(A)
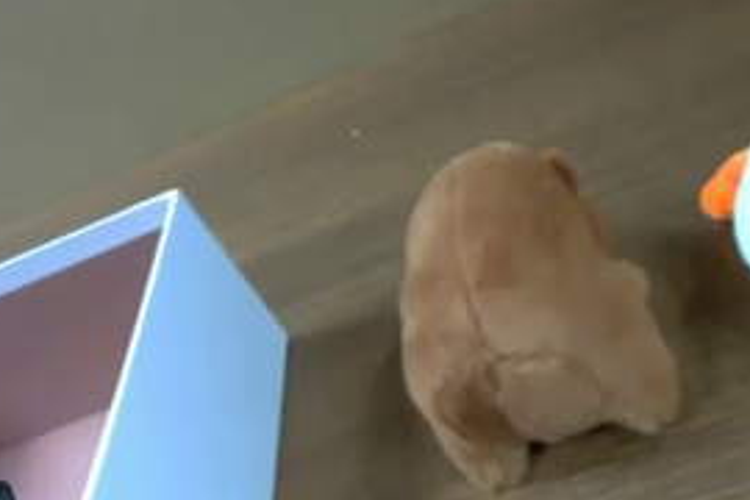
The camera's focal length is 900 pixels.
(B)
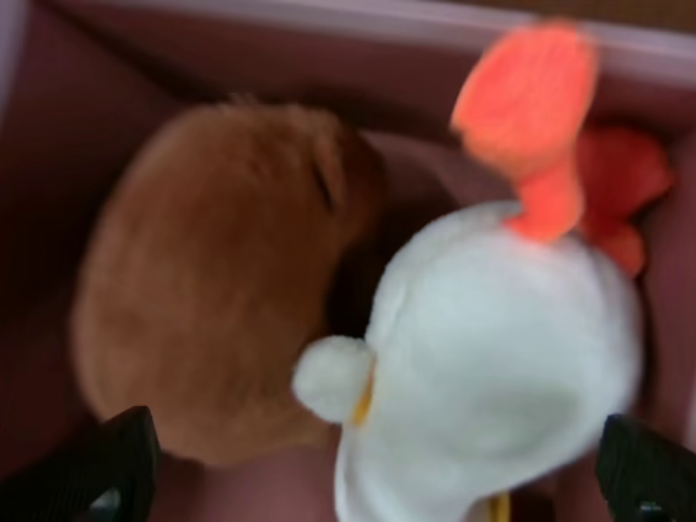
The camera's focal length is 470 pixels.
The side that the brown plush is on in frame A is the right.
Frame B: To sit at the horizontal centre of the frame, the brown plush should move right.
